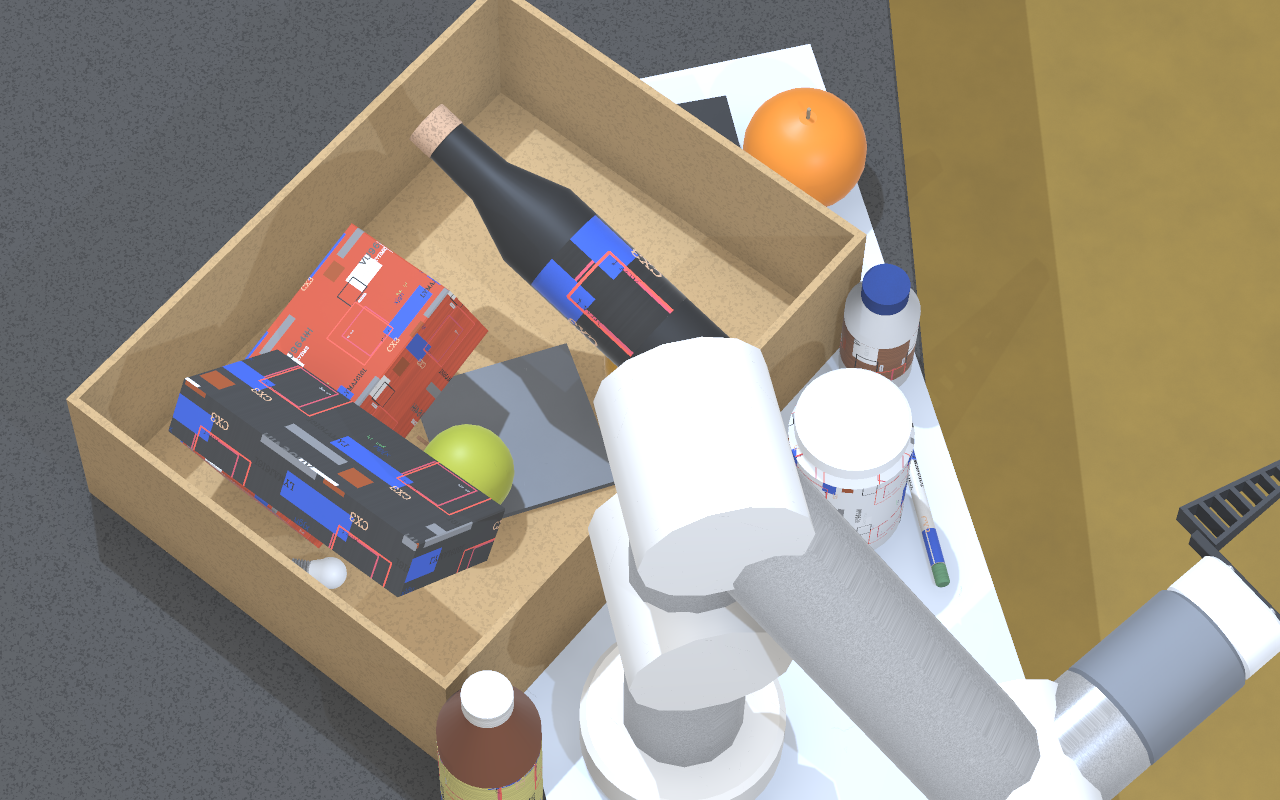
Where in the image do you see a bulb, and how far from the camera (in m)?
[325, 570], 2.240 m

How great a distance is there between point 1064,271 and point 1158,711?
1249mm

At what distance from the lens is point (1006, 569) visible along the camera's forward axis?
3119 mm

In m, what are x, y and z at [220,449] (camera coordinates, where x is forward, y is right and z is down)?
(2.139, -0.247, 0.029)

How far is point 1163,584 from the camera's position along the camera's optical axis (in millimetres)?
3114

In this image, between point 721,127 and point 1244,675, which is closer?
point 1244,675

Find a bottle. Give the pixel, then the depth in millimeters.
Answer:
[564,248], 2199 millimeters

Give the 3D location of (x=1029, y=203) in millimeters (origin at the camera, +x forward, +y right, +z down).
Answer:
(3299, 354, -178)

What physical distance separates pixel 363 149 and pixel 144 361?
20.3 centimetres

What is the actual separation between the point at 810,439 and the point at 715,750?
19.5 cm

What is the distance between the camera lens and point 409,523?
82.01 inches

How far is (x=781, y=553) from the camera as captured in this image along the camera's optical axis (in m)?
1.905

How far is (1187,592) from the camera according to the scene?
82.18 inches

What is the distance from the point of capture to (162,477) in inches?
85.31

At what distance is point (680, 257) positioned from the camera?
2.376 meters

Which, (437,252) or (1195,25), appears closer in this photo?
(437,252)

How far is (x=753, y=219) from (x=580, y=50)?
0.154m

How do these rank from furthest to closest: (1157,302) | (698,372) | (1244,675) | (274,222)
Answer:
(1157,302) → (274,222) → (1244,675) → (698,372)

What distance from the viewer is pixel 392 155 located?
92.60 inches
